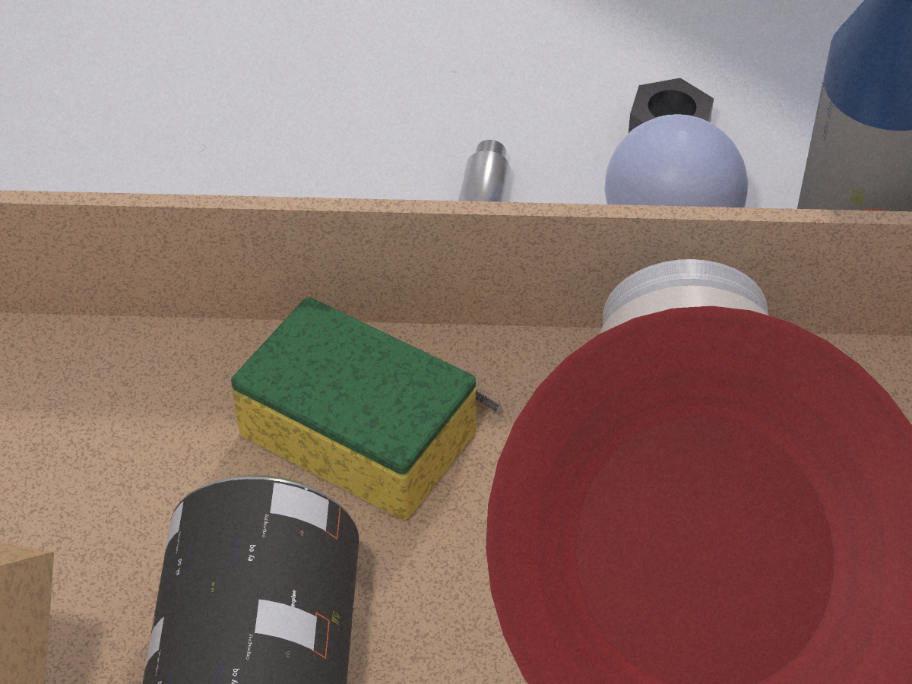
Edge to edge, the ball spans 0.060 m.
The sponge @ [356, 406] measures 0.067 m across.
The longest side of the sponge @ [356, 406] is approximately 0.097 m.
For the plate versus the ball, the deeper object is the ball.
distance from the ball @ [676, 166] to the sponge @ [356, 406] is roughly 0.188 m
